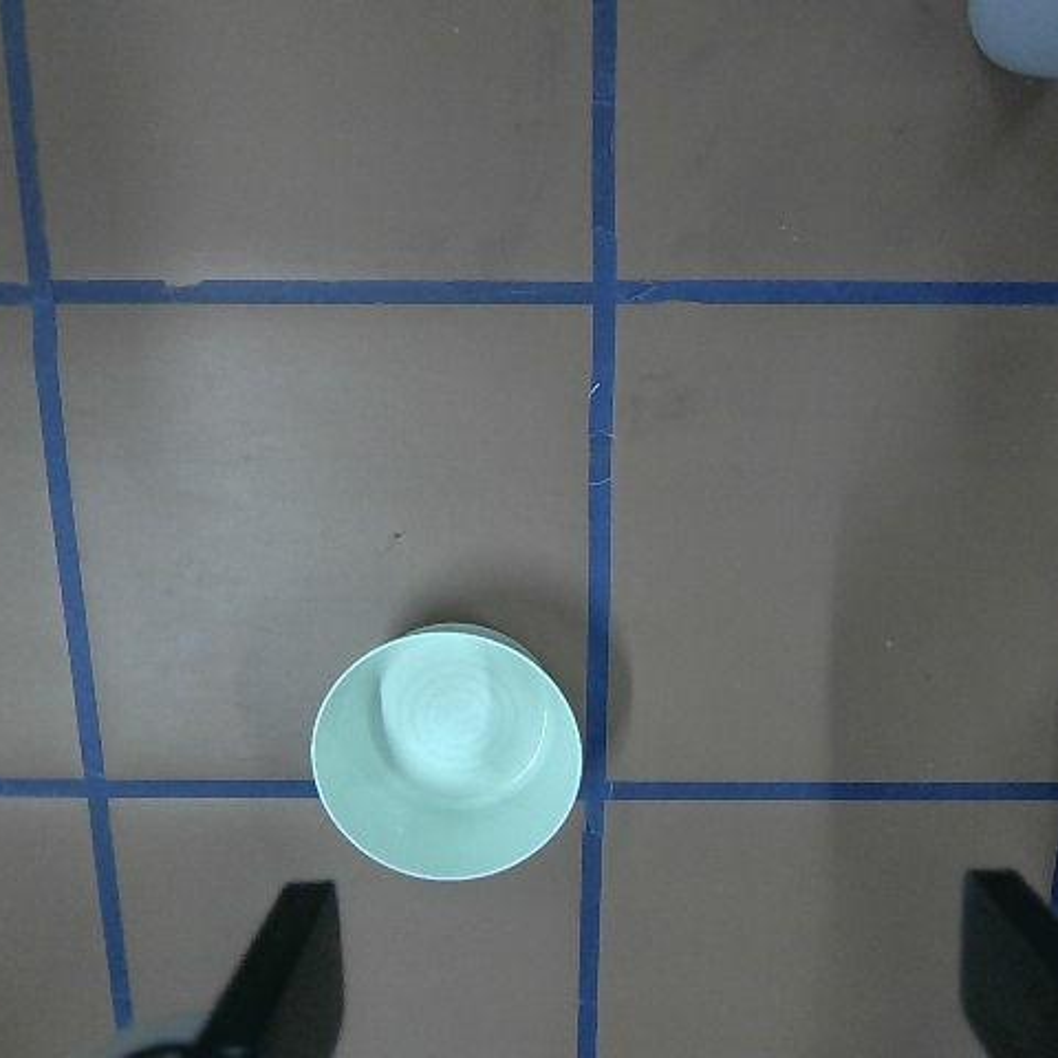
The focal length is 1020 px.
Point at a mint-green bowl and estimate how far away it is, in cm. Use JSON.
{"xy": [444, 743], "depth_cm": 49.3}
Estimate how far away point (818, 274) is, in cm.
44.0
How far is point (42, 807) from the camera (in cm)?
50.3
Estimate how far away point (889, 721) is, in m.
0.49
